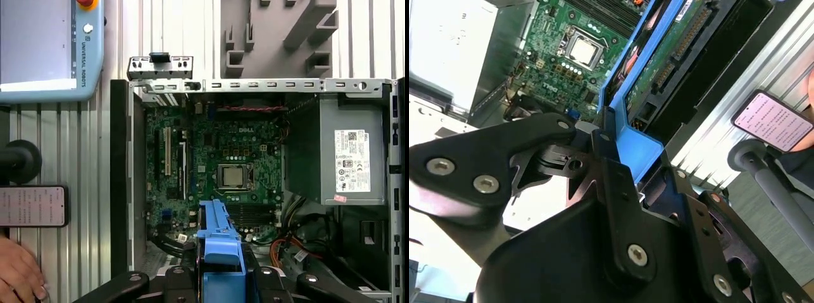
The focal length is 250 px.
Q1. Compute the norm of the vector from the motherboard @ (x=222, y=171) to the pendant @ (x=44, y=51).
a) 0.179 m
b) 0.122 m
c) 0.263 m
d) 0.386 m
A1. d)

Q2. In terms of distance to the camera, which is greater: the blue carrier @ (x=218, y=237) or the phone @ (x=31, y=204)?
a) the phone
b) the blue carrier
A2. a)

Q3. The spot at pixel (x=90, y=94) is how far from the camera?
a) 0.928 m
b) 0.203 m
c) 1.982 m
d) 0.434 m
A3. d)

